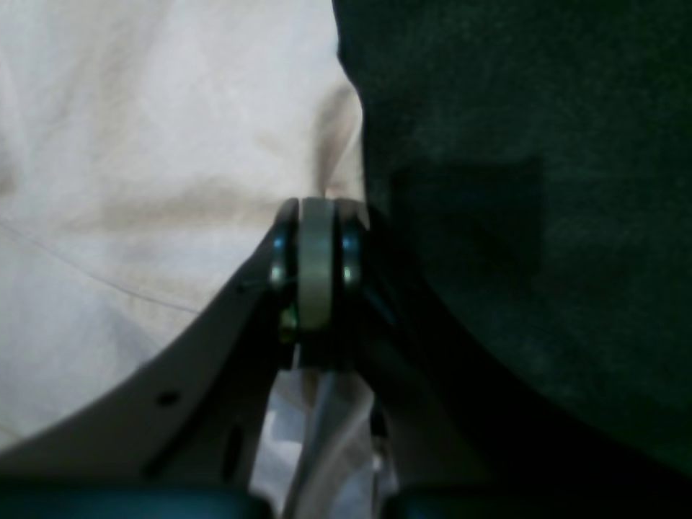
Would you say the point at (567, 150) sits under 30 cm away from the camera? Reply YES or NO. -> YES.
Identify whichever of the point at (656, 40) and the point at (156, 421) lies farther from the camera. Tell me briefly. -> The point at (656, 40) is the farther one.
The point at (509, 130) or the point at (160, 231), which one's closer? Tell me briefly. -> Should be the point at (509, 130).
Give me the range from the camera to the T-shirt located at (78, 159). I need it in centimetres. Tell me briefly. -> The T-shirt located at (78, 159) sits about 13.7 cm away.
